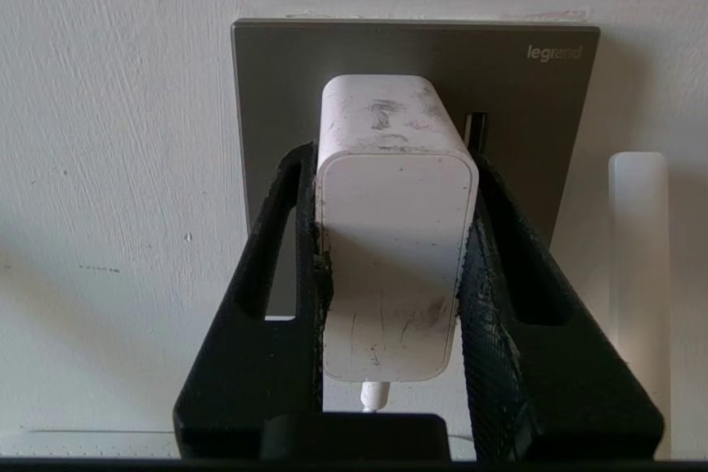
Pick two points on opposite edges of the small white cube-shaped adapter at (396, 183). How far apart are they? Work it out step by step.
Physical size: about 7.2 cm
Endpoints: (396, 75), (396, 382)
Apparent size = 382 - 75 = 307 px
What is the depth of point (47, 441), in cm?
20.6
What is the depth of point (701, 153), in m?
0.143
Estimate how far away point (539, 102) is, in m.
0.131
